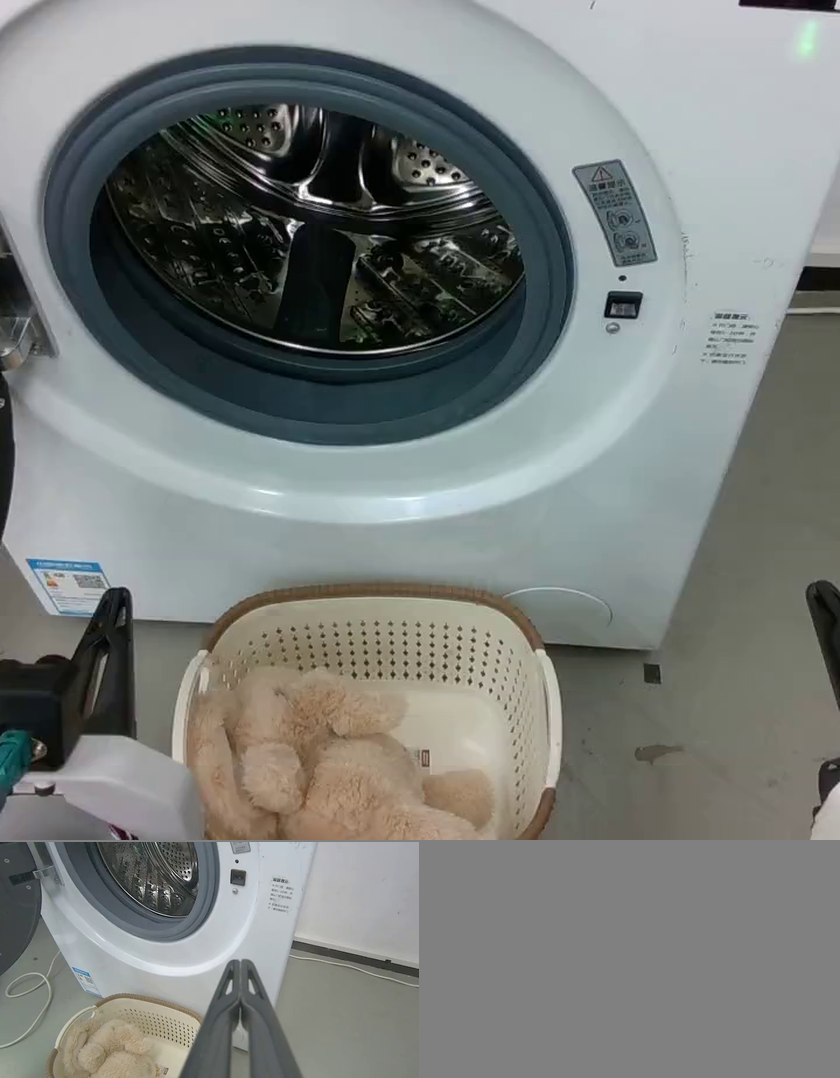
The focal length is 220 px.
Question: depth of the plush at column 117, row 1066
Use meters.
Answer: approx. 0.468 meters

Question: Find the depth of the wall at column 417, row 876. Use meters.
Answer: approx. 0.575 meters

Question: Need the farther of the spot at column 237, row 842 and the spot at column 323, row 927 from the camera.
Answer: the spot at column 323, row 927

Question: distance camera the spot at column 237, row 861
Use meters.
Answer: approx. 0.298 meters

Question: Is it the case that the spot at column 138, row 940 is closer to the camera than the spot at column 338, row 1001?
Answer: yep

